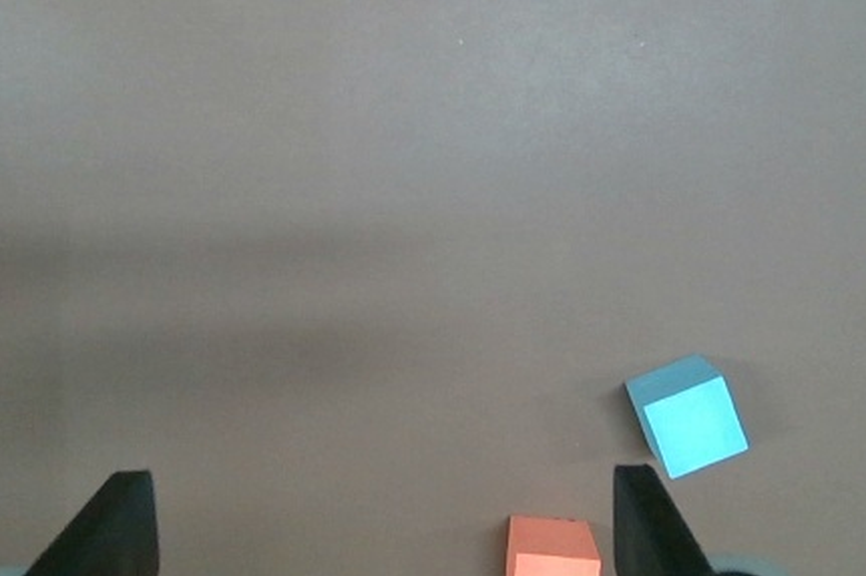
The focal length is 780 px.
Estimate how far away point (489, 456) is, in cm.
61.3
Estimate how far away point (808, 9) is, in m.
0.585
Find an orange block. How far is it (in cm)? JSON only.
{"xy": [551, 556], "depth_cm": 56.8}
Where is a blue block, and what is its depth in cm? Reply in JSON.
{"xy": [686, 412], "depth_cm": 55.8}
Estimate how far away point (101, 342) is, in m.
0.604
